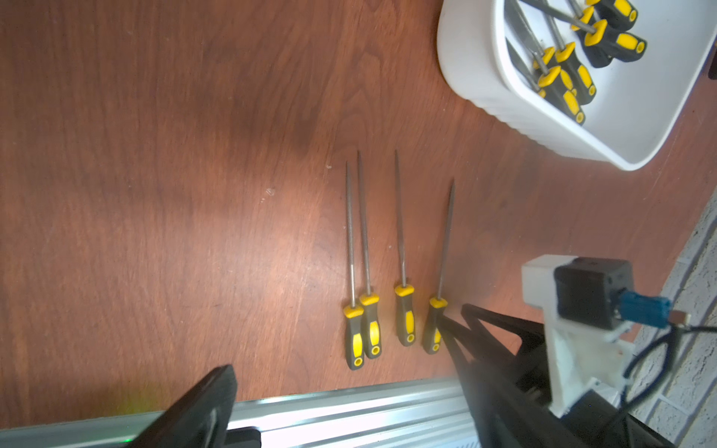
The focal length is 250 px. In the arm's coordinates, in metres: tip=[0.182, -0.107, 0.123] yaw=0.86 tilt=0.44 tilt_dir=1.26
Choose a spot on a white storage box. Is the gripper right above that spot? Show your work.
White storage box: pixel (633, 109)
Where the gripper would land: (295, 256)
Gap right in the image ≈ 0.335 m
Gap up in the image ≈ 0.109 m
Image right, in the arm's axes = (cos(yaw), sin(yaw)) = (cos(0.86), sin(0.86)) = (0.652, 0.758)
Image up, in the arm's axes = (-sin(yaw), cos(yaw)) = (-0.758, 0.652)
Move = gap right × image right + gap up × image up = 0.335 × (0.652, 0.758) + 0.109 × (-0.758, 0.652) = (0.136, 0.325) m
Goal = tip + move = (0.182, -0.107) + (0.136, 0.325) = (0.318, 0.218) m
Length of the move = √(0.136² + 0.325²) = 0.352 m
Lined up (within 0.02 m)? 0.352 ≥ 0.02, so no
